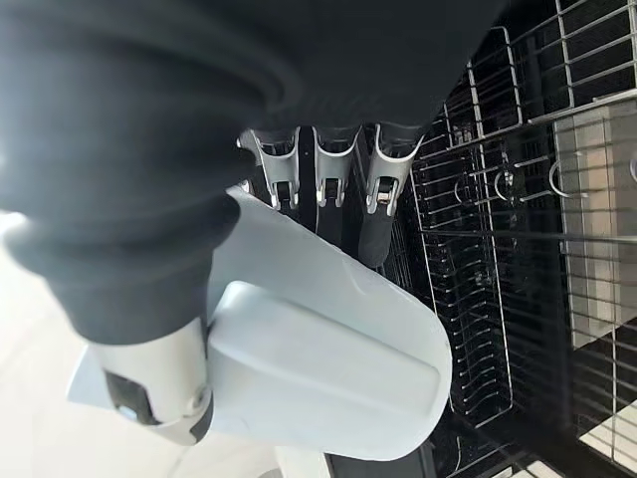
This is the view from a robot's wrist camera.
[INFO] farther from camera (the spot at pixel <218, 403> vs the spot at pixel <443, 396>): the spot at pixel <443, 396>
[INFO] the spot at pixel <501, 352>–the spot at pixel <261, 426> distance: 487 millimetres
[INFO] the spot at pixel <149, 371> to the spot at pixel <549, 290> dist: 534 millimetres
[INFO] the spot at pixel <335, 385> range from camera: 108 millimetres
